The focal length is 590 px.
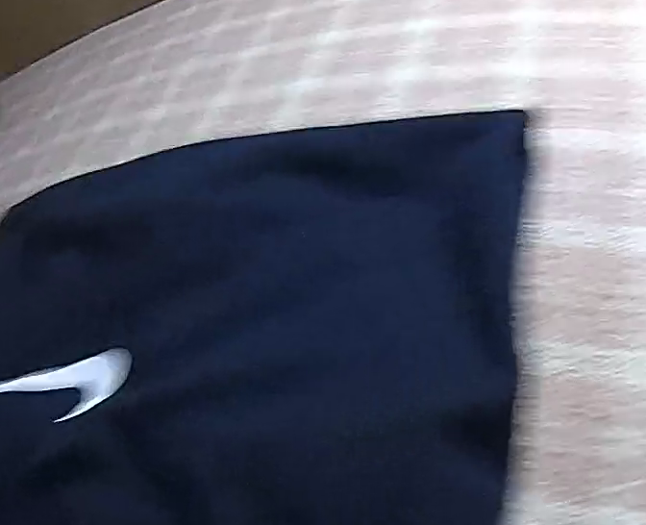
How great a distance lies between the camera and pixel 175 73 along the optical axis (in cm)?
35.8

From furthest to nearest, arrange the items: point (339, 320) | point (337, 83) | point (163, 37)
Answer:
1. point (163, 37)
2. point (337, 83)
3. point (339, 320)

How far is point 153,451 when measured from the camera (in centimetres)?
15.6

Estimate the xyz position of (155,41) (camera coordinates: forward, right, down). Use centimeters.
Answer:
(41.9, -12.5, -17.4)

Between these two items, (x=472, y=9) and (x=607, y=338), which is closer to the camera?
(x=607, y=338)

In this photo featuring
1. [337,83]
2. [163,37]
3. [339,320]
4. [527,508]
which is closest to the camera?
[527,508]

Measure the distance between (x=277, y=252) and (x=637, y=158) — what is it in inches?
4.91

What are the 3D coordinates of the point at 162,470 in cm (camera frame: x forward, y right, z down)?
(15.1, -4.5, 5.6)

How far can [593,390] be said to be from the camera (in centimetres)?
13.8

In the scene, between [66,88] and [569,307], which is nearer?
[569,307]

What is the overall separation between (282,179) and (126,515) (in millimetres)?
128

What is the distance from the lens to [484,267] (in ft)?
0.538

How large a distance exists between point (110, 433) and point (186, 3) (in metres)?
0.389

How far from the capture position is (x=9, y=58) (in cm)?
57.2

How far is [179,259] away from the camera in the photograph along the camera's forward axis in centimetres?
20.9

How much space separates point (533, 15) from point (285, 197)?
0.494ft

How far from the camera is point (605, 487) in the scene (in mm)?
122

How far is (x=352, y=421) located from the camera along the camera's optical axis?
14.2 cm

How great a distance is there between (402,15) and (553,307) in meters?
0.195

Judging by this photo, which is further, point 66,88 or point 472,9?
point 66,88

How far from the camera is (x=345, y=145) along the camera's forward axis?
21.2 centimetres

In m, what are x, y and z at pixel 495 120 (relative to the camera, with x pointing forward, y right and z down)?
(0.203, 0.060, -0.053)
